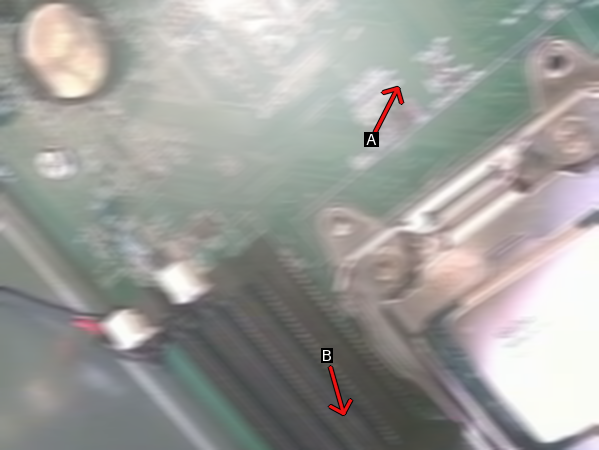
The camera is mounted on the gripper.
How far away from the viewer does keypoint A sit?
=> About 143 millimetres.
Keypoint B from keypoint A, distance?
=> 80 millimetres or so.
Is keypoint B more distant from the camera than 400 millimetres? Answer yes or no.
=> no
